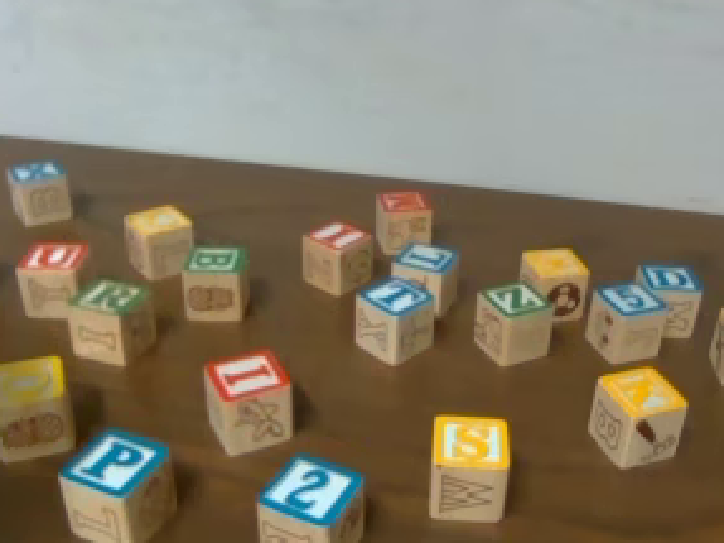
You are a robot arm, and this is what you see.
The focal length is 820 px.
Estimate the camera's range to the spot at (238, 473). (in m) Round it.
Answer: Roughly 0.35m
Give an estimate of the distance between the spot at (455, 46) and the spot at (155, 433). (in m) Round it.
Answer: Roughly 0.35m
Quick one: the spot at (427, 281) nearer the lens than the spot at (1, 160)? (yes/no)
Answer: Yes
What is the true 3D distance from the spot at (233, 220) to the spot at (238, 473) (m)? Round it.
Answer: Roughly 0.25m
